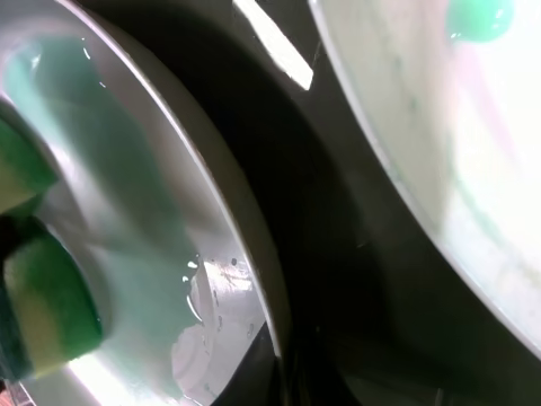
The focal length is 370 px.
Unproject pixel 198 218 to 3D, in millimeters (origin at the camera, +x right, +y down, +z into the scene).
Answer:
(-20, 4, 103)

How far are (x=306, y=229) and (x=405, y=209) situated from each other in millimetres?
25

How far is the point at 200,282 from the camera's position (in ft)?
0.367

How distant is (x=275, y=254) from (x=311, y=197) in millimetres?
18

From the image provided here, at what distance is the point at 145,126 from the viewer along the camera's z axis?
10.3cm

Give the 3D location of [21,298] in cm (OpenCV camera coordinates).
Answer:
(-9.0, 3.4, 13.5)

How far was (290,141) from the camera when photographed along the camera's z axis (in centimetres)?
8.5

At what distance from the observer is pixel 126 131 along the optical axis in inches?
4.27

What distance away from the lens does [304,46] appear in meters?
0.076

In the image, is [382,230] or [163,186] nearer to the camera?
[382,230]

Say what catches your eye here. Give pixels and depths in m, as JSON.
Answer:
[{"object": "sponge", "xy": [32, 305], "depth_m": 0.136}]

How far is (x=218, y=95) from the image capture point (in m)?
0.093

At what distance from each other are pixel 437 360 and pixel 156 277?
3.46 inches

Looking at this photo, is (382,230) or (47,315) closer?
(382,230)

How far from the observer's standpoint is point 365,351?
8.9 centimetres

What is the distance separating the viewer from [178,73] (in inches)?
3.84

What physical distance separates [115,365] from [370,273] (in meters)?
0.128

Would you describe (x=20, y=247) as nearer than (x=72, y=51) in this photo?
No
